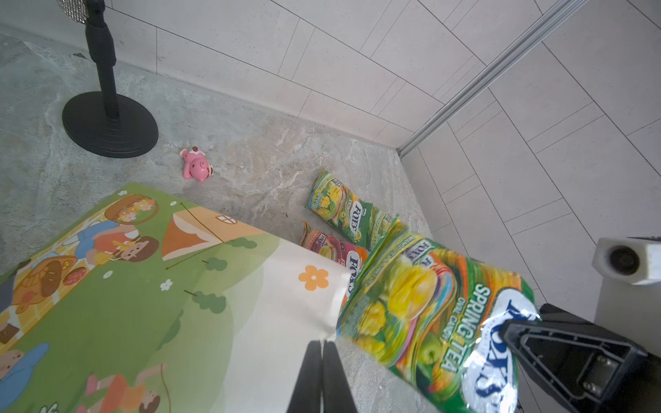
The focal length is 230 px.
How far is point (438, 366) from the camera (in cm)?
19.8
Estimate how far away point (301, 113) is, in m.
0.644
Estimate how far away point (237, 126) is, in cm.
50.9
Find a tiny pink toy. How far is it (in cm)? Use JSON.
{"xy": [198, 169], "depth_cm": 39.4}
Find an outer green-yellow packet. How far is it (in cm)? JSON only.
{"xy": [430, 306], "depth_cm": 21.3}
